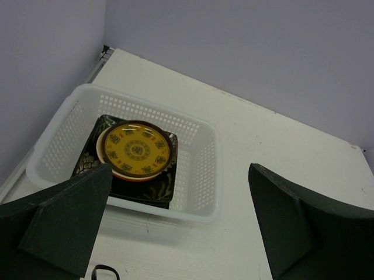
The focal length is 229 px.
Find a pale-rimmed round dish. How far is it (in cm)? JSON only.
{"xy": [103, 153], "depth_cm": 43.5}
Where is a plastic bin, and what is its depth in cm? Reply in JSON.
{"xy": [201, 169], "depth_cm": 54.0}
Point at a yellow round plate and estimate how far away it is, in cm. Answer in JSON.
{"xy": [138, 150], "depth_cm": 47.8}
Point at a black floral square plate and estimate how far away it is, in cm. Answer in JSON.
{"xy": [155, 189], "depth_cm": 46.1}
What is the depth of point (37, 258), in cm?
7.7
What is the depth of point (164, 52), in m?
0.763
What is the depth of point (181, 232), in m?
0.485
